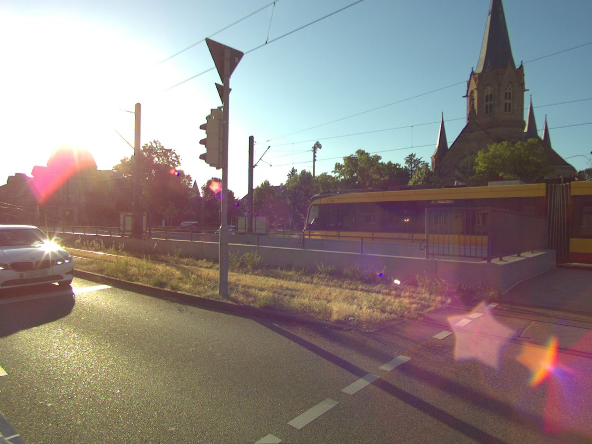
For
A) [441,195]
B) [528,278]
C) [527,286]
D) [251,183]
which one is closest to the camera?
[527,286]

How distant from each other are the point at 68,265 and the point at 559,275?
12.7m

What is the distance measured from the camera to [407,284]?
29.2 feet

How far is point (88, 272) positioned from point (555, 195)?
54.8 feet

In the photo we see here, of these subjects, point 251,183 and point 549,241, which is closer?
point 549,241

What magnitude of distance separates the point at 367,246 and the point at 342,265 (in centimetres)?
870

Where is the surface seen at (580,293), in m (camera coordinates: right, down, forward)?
(5.62, 1.38, 7.65)

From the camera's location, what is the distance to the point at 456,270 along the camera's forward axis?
26.9 ft

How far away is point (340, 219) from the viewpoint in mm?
21228

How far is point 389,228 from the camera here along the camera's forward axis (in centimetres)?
1994

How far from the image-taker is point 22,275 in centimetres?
726

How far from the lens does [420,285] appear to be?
28.6ft

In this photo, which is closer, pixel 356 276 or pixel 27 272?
pixel 27 272

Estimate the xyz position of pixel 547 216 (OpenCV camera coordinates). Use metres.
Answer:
(9.82, -0.23, 15.02)

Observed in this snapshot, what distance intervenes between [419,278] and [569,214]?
9.72 meters

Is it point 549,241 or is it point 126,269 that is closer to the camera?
point 126,269

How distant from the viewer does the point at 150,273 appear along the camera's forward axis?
9279 millimetres

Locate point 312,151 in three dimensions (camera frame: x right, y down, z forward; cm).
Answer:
(221, -912, 4943)

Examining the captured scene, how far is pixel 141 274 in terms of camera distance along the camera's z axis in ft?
30.4

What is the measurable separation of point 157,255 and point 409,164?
66560mm

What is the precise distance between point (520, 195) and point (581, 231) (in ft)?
7.75

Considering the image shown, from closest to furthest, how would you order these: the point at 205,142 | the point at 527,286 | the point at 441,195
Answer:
the point at 205,142
the point at 527,286
the point at 441,195

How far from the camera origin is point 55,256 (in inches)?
316
